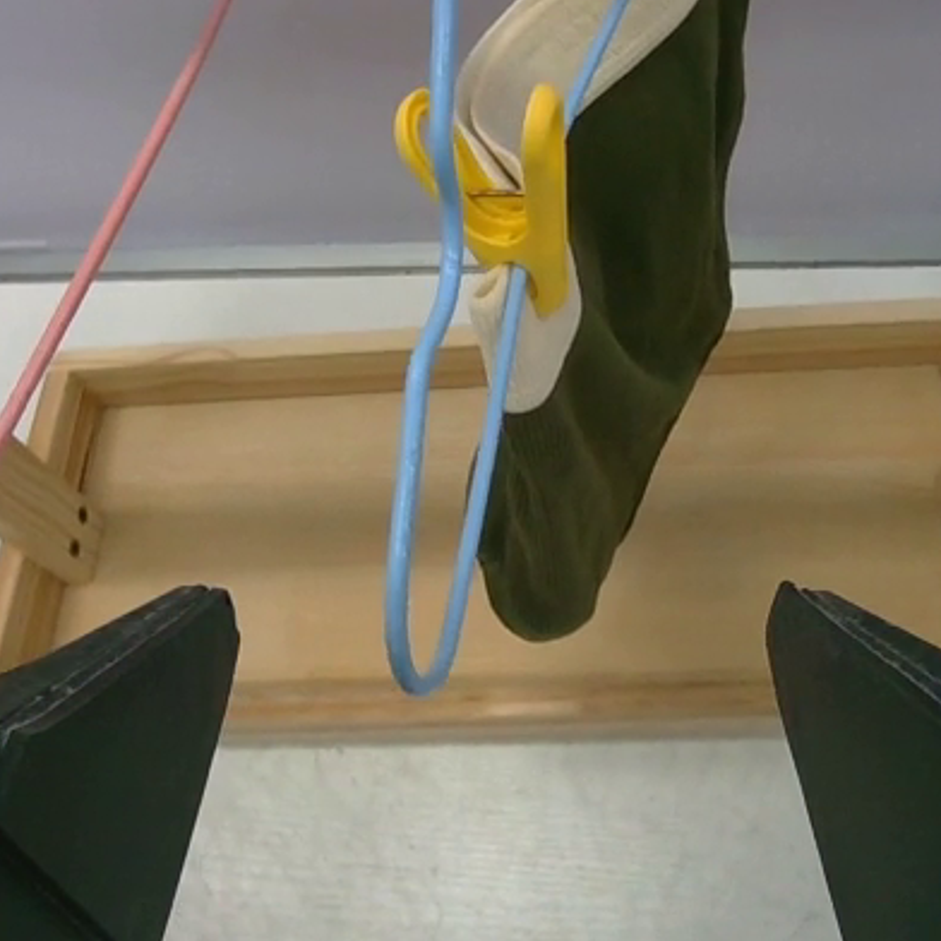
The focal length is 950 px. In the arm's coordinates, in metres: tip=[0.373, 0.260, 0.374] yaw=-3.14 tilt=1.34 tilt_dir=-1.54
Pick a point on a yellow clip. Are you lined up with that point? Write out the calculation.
Yellow clip: pixel (519, 229)
Spot straight below the gripper: (574, 841)
Offset right in the image ≈ 0.005 m (measured in the arm's xy plane; from this camera angle, the point appears left of the landing spot)
Offset up in the image ≈ 0.084 m
Image right, in the arm's axes = (cos(yaw), sin(yaw)) = (cos(-3.14), sin(-3.14)) = (-1.000, -0.002)
Image up, in the arm's axes = (-sin(yaw), cos(yaw)) = (0.002, -1.000)
Move = offset right × image right + offset up × image up = 0.005 × (-1.000, -0.002) + 0.084 × (0.002, -1.000) = (-0.005, -0.084) m
Target = tip + move = (0.373, 0.260) + (-0.005, -0.084) = (0.368, 0.176) m
Length of the move = √((-0.005)² + (-0.084)²) = 0.084 m
Lined up (within 0.02 m)? 0.084 ≥ 0.02, so no
